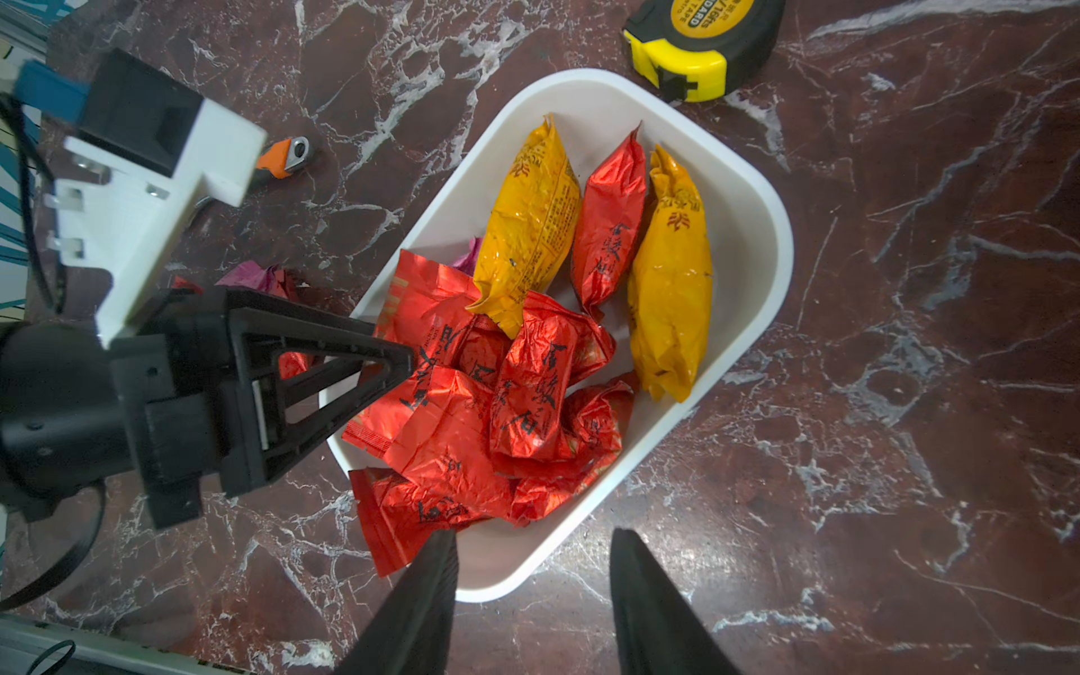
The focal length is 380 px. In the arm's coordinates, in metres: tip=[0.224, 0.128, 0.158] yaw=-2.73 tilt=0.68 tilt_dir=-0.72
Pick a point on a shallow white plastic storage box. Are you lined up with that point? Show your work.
Shallow white plastic storage box: at (598, 104)
Spot straight below the gripper: (593, 476)
Gap right in the image ≈ 0.005 m
Gap up in the image ≈ 0.172 m
Image right, in the arm's axes = (cos(yaw), sin(yaw)) = (cos(-2.73), sin(-2.73)) = (-0.916, -0.400)
Image up, in the arm's axes = (-sin(yaw), cos(yaw)) = (0.400, -0.916)
Move = gap right * image right + gap up * image up = 0.005 * (-0.916, -0.400) + 0.172 * (0.400, -0.916) = (0.064, -0.160) m
Goal = tip + move = (0.224, 0.128) + (0.064, -0.160) = (0.288, -0.032) m
Length of the move = sqrt(0.064^2 + (-0.160)^2) = 0.172 m
Lined up (within 0.02 m)? 0.172 >= 0.02, so no
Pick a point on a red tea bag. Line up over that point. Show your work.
Red tea bag: at (616, 188)
Spot straight below the gripper: (593, 476)
Gap right in the image ≈ 0.013 m
Gap up in the image ≈ 0.133 m
Image right, in the arm's axes = (cos(yaw), sin(yaw)) = (cos(-2.73), sin(-2.73)) = (-0.916, -0.400)
Image up, in the arm's axes = (-sin(yaw), cos(yaw)) = (0.400, -0.916)
Move = gap right * image right + gap up * image up = 0.013 * (-0.916, -0.400) + 0.133 * (0.400, -0.916) = (0.041, -0.127) m
Goal = tip + move = (0.224, 0.128) + (0.041, -0.127) = (0.265, 0.001) m
Length of the move = sqrt(0.041^2 + (-0.127)^2) = 0.133 m
Lined up to begin with (within 0.02 m)? 0.133 >= 0.02, so no
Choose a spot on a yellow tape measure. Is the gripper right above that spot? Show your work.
Yellow tape measure: at (699, 43)
Spot straight below the gripper: (593, 476)
Gap right in the image ≈ 0.057 m
Gap up in the image ≈ 0.209 m
Image right, in the arm's axes = (cos(yaw), sin(yaw)) = (cos(-2.73), sin(-2.73)) = (-0.916, -0.400)
Image up, in the arm's axes = (-sin(yaw), cos(yaw)) = (0.400, -0.916)
Move = gap right * image right + gap up * image up = 0.057 * (-0.916, -0.400) + 0.209 * (0.400, -0.916) = (0.031, -0.214) m
Goal = tip + move = (0.224, 0.128) + (0.031, -0.214) = (0.255, -0.086) m
Length of the move = sqrt(0.031^2 + (-0.214)^2) = 0.216 m
Lined up (within 0.02 m)? 0.216 >= 0.02, so no
